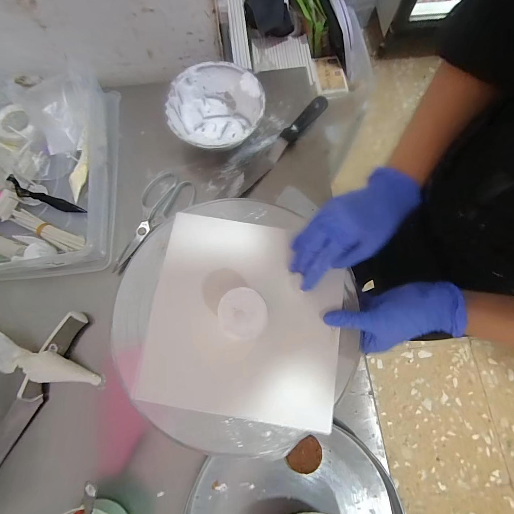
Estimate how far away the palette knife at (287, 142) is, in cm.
53.8
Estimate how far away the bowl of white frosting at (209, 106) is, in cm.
52.0
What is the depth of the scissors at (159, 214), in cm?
49.8
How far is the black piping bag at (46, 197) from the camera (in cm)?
48.6
